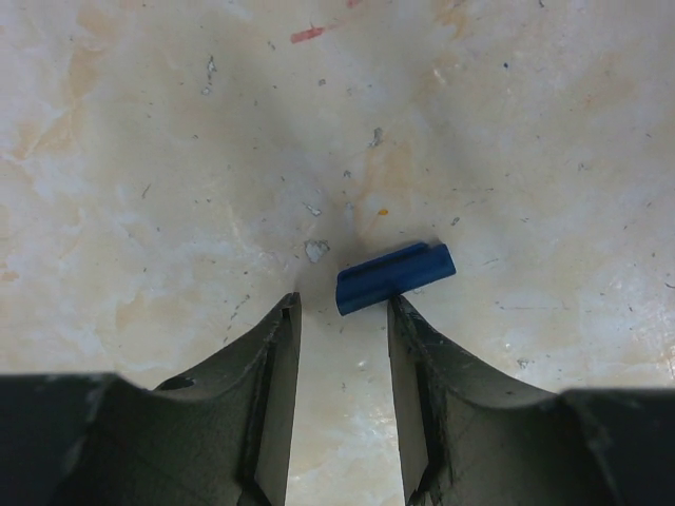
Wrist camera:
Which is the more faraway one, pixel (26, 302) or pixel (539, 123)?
pixel (26, 302)
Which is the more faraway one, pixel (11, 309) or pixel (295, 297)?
pixel (11, 309)
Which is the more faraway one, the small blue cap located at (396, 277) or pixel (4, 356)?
pixel (4, 356)
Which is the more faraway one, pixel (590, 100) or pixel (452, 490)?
pixel (590, 100)
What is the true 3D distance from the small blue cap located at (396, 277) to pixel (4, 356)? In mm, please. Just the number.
173
